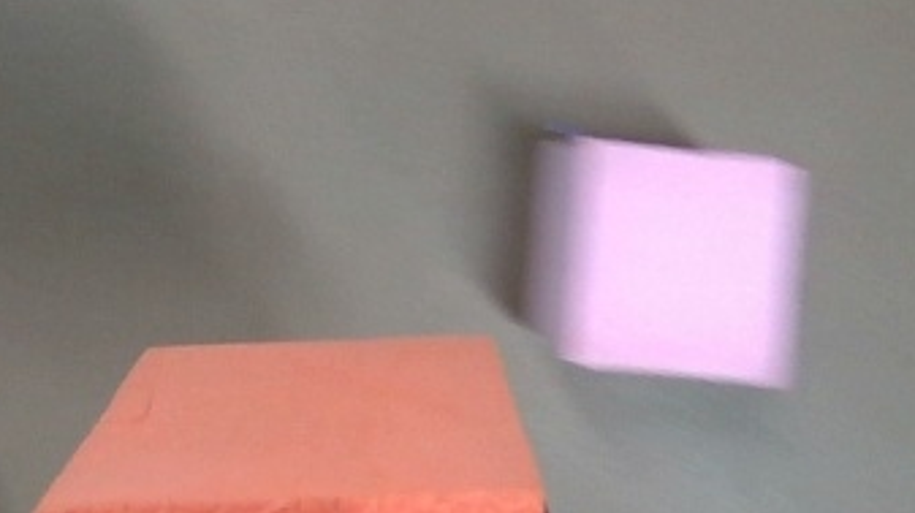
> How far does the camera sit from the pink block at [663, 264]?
29.2 cm.
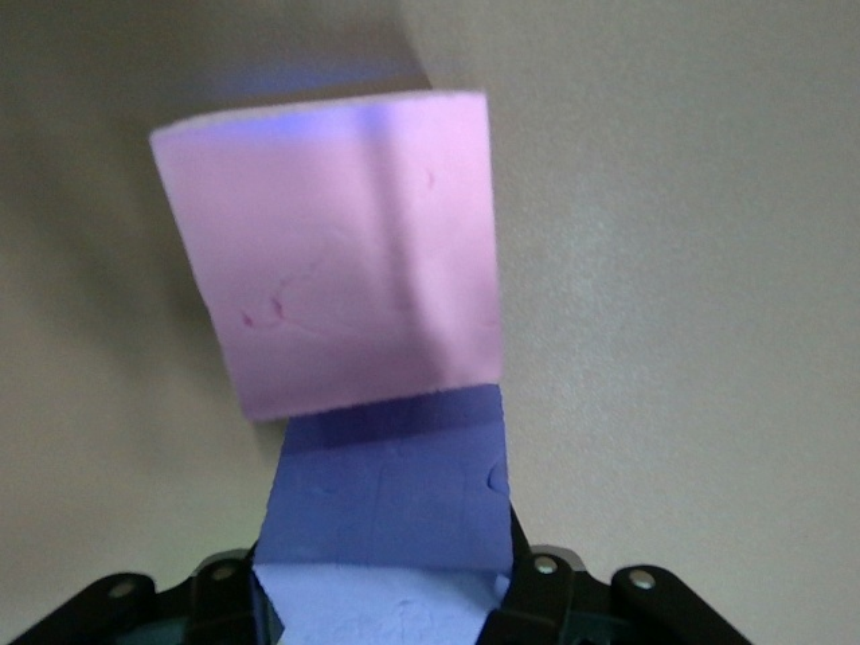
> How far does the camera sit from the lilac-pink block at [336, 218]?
10.1 cm.
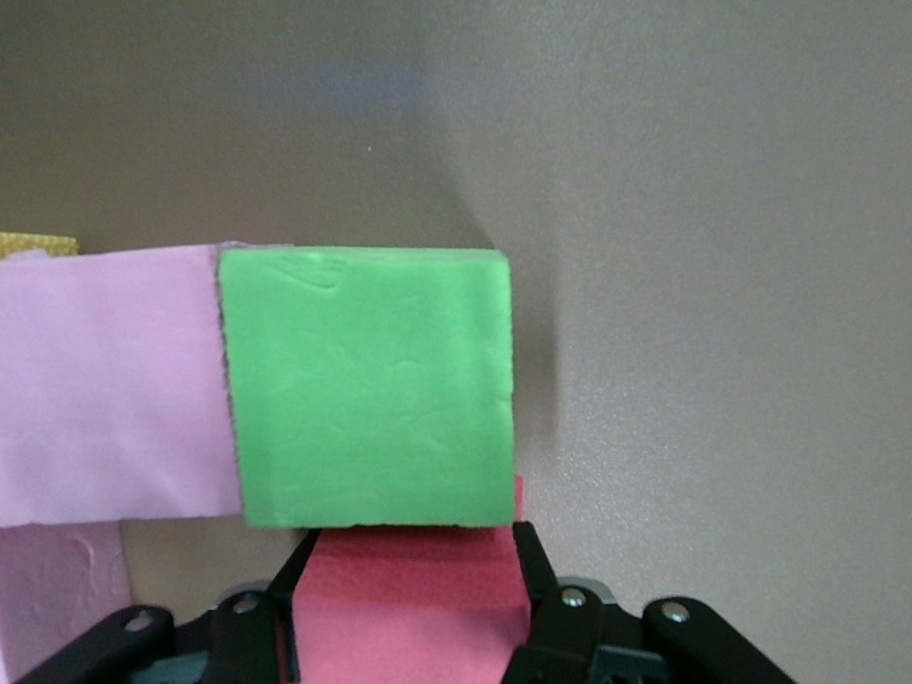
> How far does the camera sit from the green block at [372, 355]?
11.5 cm.
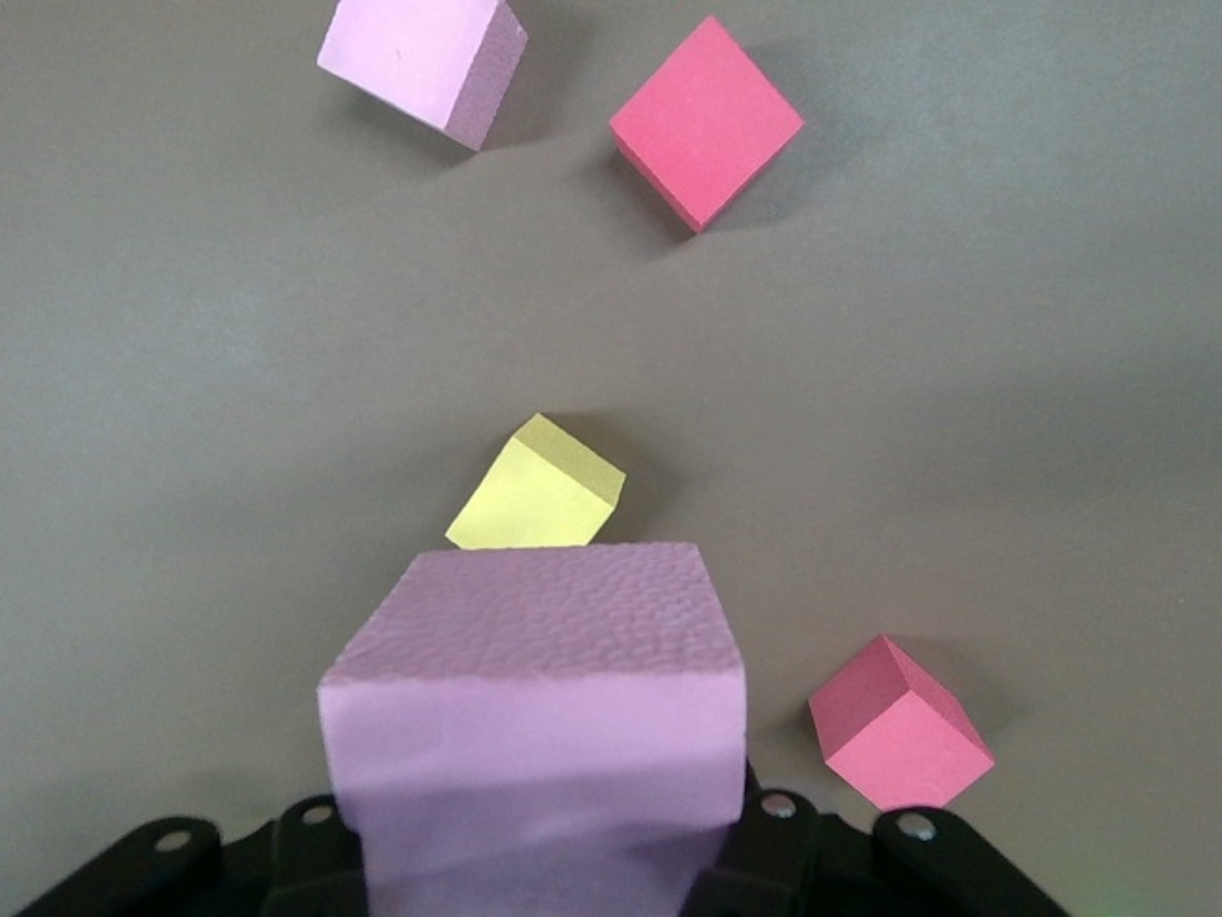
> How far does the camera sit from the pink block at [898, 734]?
36.9 cm.
